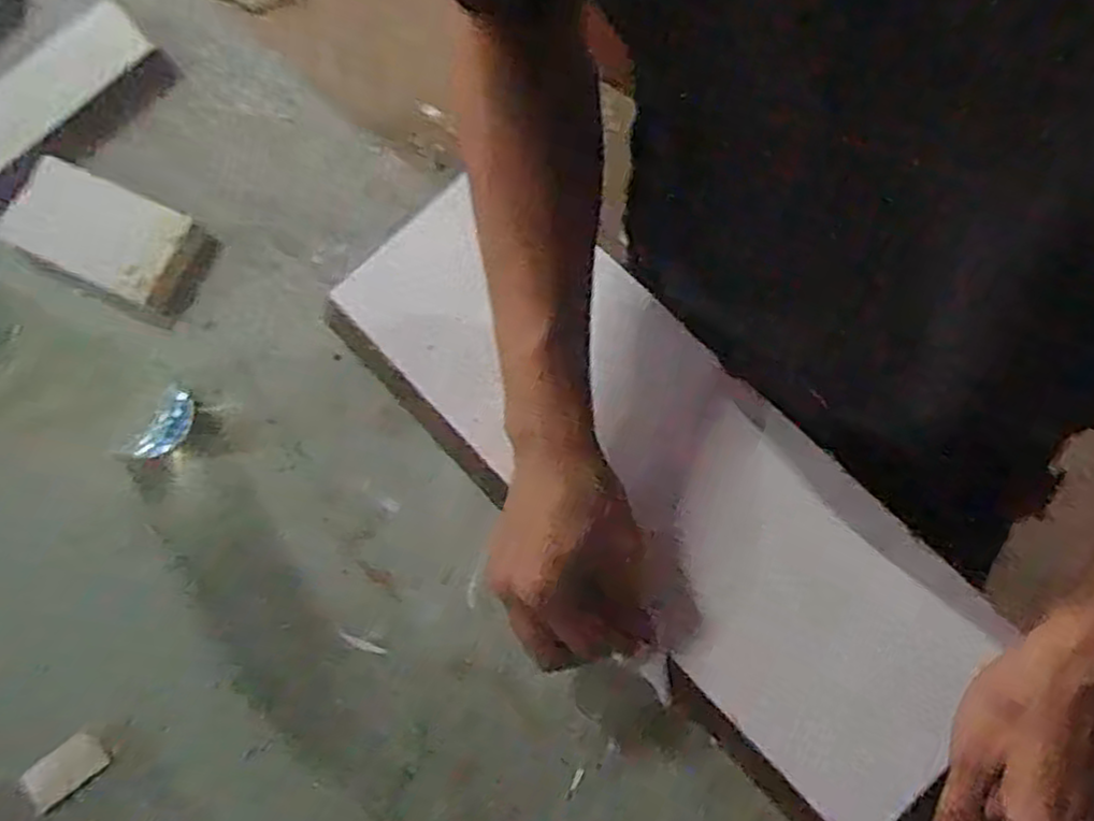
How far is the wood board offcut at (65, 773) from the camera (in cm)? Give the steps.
Edges: (26, 798), (101, 741)
Actual size ≈ 5.7 cm
Apparent size = √((101 − 26)² + (798 − 741)²) = 94 px
Focal length ≈ 780 px
Depth = focal length × actual size / apparent size = 780 × 5.7 / 94 = 47.3 cm
